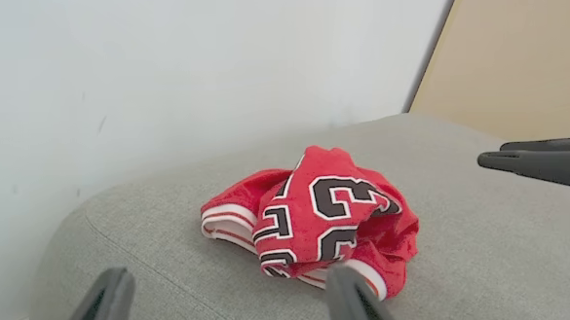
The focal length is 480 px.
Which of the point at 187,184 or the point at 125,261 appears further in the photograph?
the point at 187,184

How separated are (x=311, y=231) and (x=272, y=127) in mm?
663

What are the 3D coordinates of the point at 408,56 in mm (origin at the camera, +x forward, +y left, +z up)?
(1543, -356, 298)

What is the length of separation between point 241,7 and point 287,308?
53.7cm

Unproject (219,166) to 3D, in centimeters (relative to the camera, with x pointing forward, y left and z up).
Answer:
(57.2, 7.9, -0.8)

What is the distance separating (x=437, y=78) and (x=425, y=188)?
0.990 m

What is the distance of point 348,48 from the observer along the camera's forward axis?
1.154 m

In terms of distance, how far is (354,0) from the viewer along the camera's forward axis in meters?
1.083

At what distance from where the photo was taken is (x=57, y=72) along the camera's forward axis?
20.97 inches

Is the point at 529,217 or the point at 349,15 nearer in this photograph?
the point at 529,217

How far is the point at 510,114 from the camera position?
4.825 feet

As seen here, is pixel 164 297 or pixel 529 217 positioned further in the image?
pixel 529 217

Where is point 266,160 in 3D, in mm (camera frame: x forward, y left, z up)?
(617, 25, -1)

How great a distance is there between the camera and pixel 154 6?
0.626 metres

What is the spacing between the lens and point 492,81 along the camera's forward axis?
4.857 ft

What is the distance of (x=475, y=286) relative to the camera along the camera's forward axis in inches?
17.70

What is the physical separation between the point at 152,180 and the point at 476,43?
1238mm

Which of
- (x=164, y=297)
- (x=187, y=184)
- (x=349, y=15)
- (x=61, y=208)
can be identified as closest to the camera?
(x=164, y=297)

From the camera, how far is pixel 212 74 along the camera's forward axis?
2.550 ft

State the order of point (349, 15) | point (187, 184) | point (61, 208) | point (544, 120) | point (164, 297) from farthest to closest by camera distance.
point (544, 120) → point (349, 15) → point (61, 208) → point (187, 184) → point (164, 297)

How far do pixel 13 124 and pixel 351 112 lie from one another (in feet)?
3.138

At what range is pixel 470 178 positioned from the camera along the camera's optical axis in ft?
2.358

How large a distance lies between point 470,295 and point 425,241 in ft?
0.258
